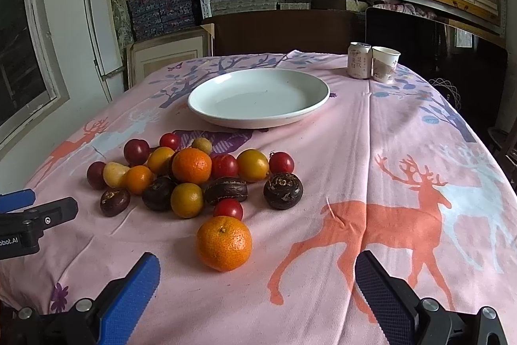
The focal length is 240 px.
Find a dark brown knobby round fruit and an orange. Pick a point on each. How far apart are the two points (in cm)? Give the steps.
Dark brown knobby round fruit: pixel (284, 188), depth ≈ 24.1 cm
Orange: pixel (222, 241), depth ≈ 18.0 cm
Offset across the image ≈ 6.6 cm
Depth offset = 24.1 − 18.0 = 6.1 cm
Distance = √(offset across the image² + depth offset²) = √(6.6² + 6.1²) = 9.0 cm
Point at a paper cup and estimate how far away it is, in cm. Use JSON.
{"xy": [385, 57], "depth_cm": 46.1}
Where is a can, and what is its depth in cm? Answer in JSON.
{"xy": [358, 61], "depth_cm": 50.3}
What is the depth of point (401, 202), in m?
0.233
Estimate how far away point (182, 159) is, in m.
0.242
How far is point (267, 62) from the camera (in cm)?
65.5
